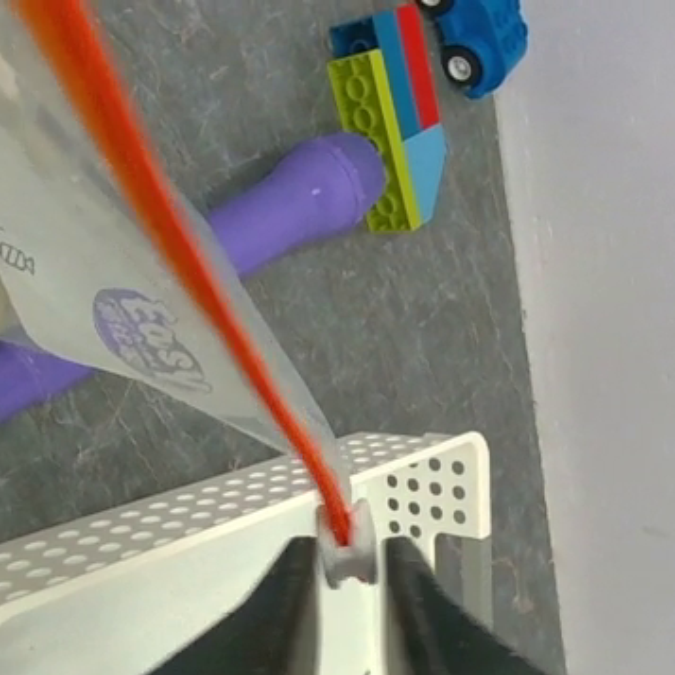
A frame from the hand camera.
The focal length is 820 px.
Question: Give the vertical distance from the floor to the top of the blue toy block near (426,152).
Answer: 32 mm.

